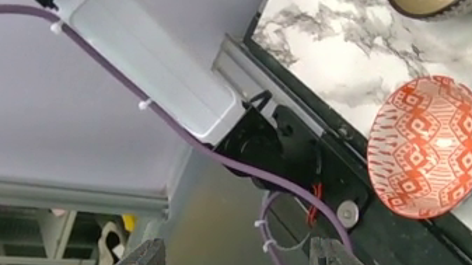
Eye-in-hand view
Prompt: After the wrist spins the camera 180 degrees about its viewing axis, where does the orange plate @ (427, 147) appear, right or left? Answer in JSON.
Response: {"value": "left"}

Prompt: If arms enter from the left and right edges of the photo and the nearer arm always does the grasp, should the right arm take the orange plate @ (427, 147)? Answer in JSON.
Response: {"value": "yes"}

